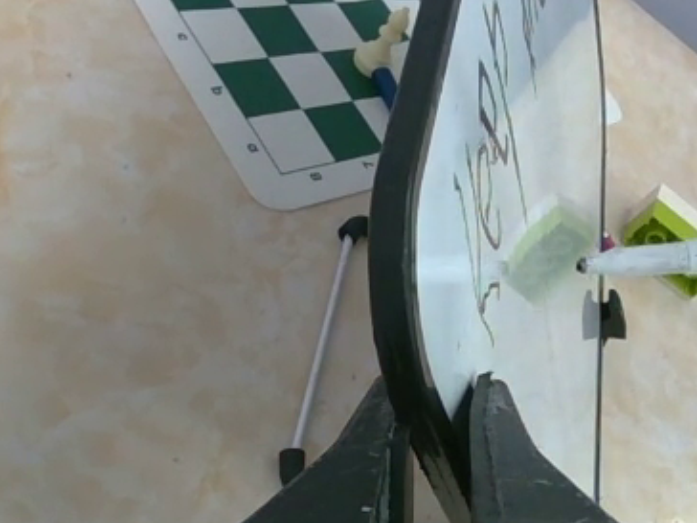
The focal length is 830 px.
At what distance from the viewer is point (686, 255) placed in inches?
8.83

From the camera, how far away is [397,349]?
11.3 cm

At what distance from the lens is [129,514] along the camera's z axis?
12.13 inches

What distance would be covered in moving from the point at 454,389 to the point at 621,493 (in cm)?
33.1

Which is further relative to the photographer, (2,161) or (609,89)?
(609,89)

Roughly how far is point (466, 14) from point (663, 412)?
37.8 cm

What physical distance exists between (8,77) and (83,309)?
12.1cm

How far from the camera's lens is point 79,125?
15.51 inches

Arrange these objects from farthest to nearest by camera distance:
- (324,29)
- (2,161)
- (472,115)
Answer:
(324,29) → (2,161) → (472,115)

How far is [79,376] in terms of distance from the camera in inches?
12.96

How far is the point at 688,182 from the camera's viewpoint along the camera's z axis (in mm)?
612

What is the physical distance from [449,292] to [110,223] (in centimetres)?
27.3

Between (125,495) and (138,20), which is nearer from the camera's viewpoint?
(125,495)

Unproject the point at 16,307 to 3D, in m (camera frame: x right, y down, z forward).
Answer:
(-0.127, 0.018, 0.333)

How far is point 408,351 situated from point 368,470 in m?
0.020

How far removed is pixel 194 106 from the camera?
43.1cm

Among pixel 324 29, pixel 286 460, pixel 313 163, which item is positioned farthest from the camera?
pixel 324 29

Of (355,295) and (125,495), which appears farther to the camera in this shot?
(355,295)

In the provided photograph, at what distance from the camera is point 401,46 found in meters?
0.502

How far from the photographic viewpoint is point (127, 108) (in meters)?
0.411

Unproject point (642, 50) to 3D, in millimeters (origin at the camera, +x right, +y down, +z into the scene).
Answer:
(252, -181, 693)

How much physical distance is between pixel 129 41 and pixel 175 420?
205mm

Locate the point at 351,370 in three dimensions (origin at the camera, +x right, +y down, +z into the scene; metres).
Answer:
(0.002, 0.051, 0.384)
